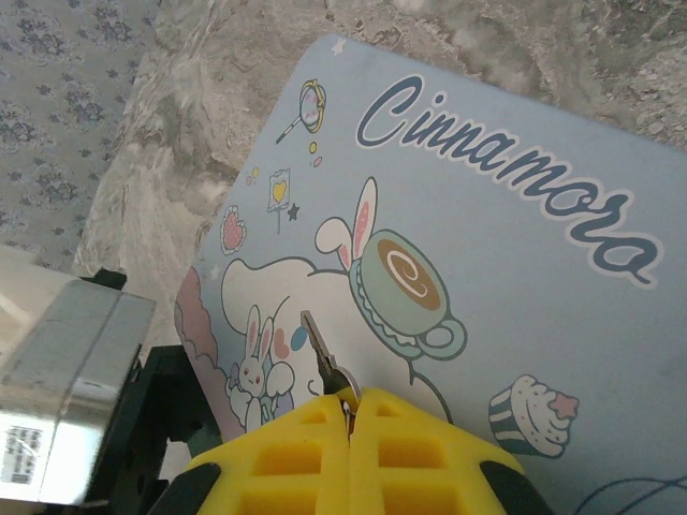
1. What's the range from the camera to point (164, 386) (centimetres)? Tell me briefly.
Around 15.3cm.
2. Which is nearest the camera out of point (357, 476) and point (202, 426)? Tell me briefly.
Pretty sure it's point (357, 476).
3. Find the depth of point (31, 353). Use centimetres. Tell me briefly.
The camera is 8.0cm from point (31, 353).
4. Which of point (260, 414) and point (620, 33) is the camera farther from? Tell me briefly.
Point (620, 33) lies farther out.
5. What's the camera's distance to point (300, 413) (centimetres)? Tell me briefly.
Roughly 8.1cm.
